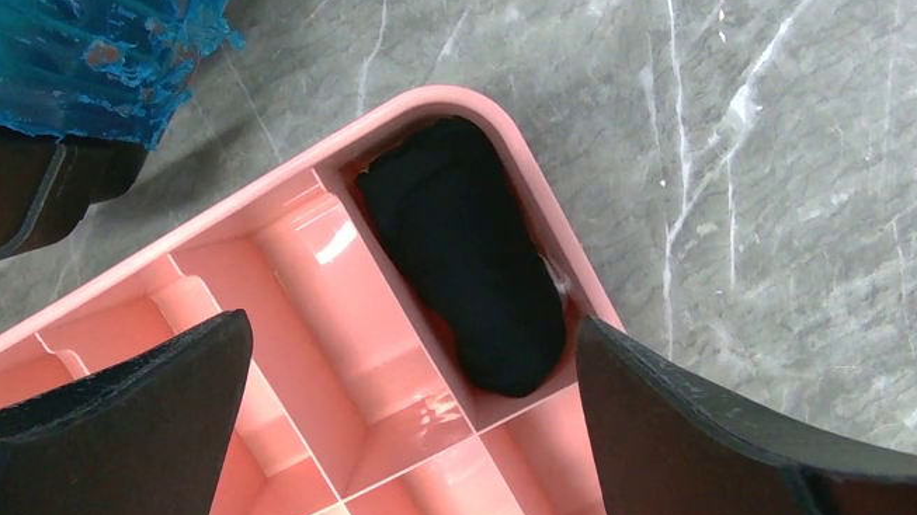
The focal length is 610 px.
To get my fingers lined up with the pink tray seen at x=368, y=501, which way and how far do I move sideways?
Left by 2.2 cm.
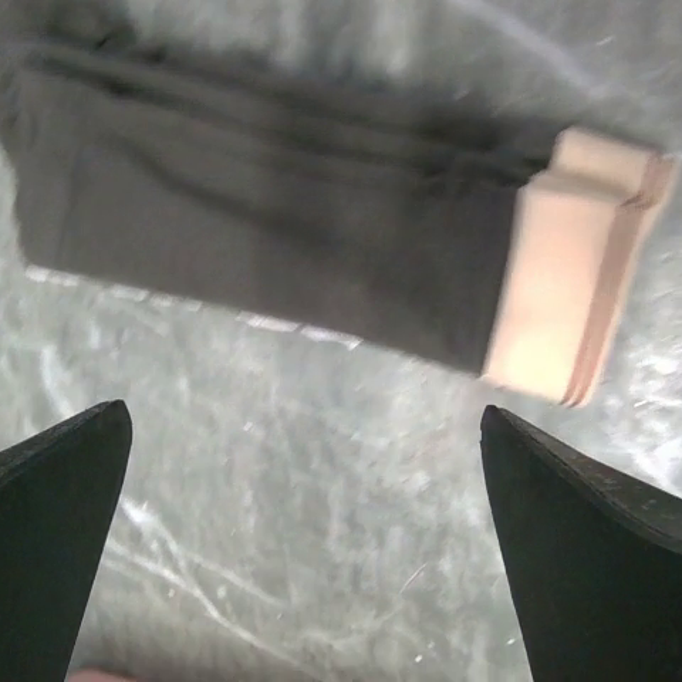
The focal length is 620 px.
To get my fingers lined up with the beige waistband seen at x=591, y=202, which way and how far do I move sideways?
Right by 8.1 cm.
